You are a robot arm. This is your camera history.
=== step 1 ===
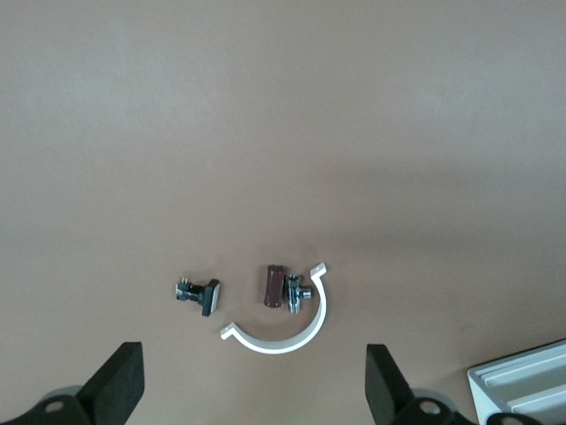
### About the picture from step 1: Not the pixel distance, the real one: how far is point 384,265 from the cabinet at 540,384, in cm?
approximately 33.2 cm

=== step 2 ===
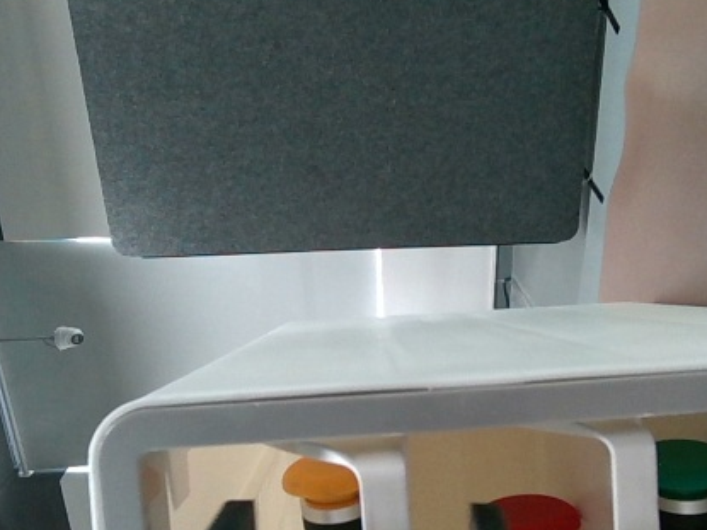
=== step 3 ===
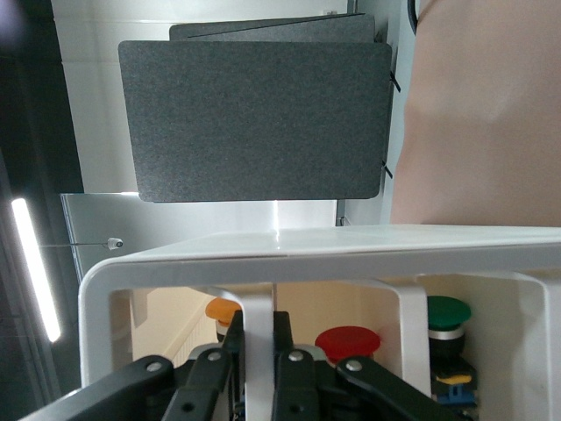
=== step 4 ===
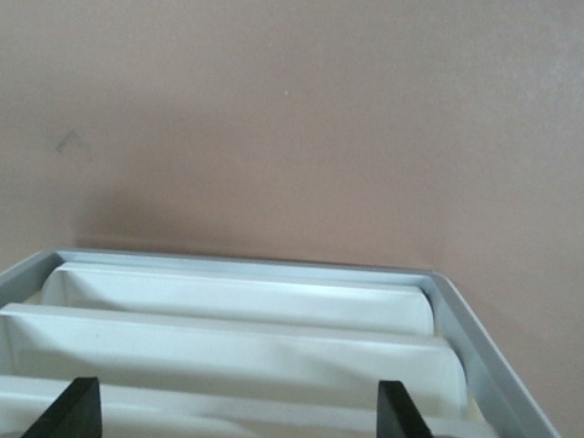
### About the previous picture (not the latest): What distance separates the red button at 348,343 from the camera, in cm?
approximately 19.6 cm

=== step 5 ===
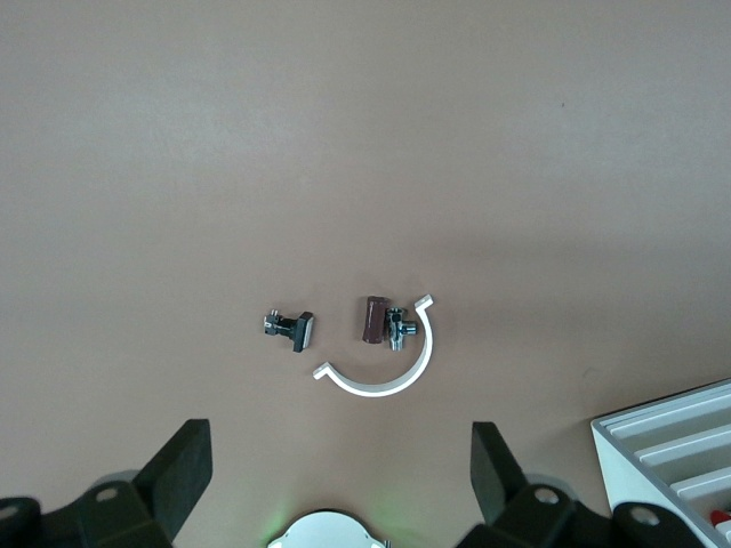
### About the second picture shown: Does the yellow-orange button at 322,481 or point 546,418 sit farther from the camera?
the yellow-orange button at 322,481

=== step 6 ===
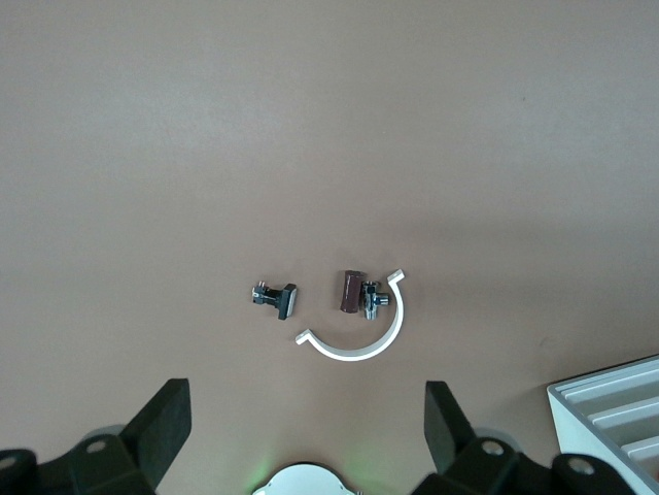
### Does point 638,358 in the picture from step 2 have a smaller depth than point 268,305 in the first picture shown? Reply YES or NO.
YES

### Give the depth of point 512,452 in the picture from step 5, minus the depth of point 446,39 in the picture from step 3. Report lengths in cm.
27.0 cm

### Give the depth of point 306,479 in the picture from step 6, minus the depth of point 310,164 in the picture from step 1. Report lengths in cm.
11.4 cm

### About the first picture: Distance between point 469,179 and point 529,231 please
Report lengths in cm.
approximately 13.6 cm

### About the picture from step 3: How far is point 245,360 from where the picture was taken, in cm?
approximately 13.7 cm

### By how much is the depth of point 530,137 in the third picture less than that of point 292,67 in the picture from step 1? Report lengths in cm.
24.7 cm

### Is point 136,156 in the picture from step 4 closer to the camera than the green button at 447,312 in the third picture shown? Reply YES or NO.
NO

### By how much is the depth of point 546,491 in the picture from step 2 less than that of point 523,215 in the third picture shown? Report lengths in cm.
5.8 cm

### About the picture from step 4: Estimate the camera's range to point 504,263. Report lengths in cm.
approximately 31.6 cm

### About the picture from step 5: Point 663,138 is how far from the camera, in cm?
approximately 58.4 cm

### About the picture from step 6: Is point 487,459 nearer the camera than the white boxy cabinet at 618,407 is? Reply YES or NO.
YES

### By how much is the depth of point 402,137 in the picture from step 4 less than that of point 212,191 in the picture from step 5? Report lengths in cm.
28.3 cm

